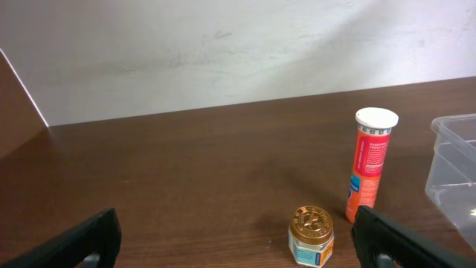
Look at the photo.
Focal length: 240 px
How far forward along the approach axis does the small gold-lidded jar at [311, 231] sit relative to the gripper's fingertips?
Approximately 8.7 centimeters.
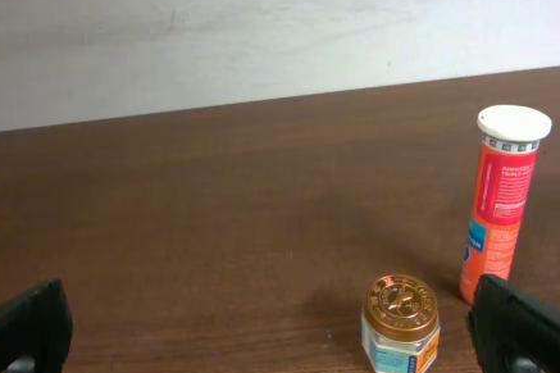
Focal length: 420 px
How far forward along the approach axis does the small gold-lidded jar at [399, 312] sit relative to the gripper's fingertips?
Approximately 9.1 centimeters.
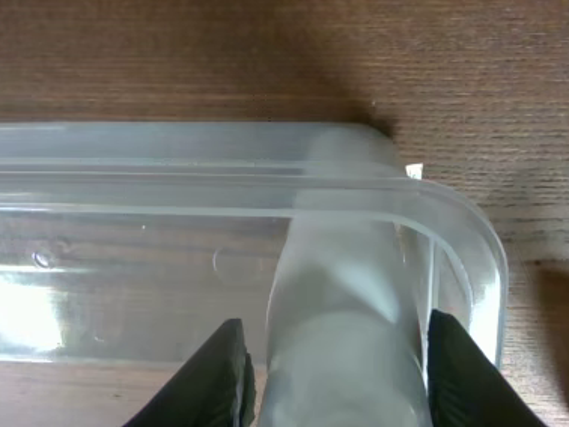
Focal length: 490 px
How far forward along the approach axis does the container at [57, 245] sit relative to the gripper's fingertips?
Approximately 10.3 centimeters.
